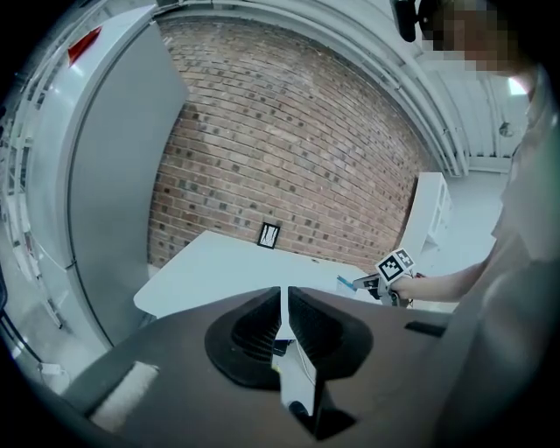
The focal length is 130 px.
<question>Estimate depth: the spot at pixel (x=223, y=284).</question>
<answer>approximately 394 mm</answer>
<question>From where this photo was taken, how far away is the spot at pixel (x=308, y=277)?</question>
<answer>approximately 637 mm</answer>
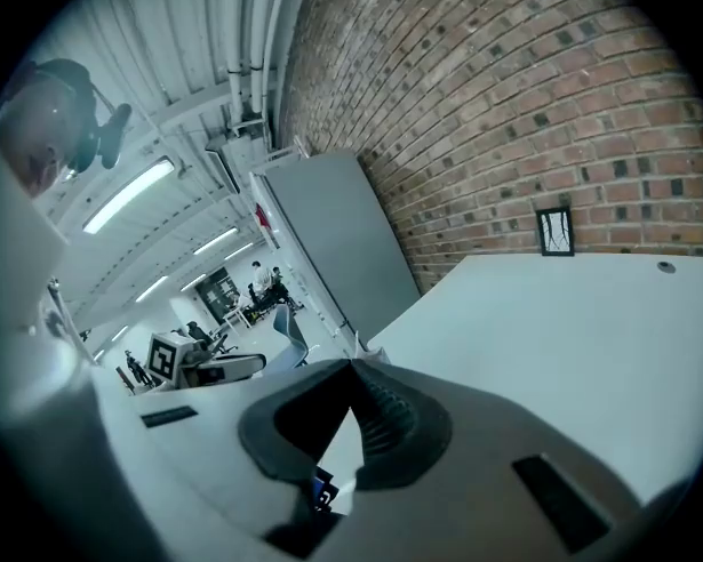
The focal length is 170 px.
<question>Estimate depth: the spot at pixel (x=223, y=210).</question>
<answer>approximately 3238 mm</answer>
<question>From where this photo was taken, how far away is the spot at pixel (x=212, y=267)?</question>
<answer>approximately 3802 mm</answer>
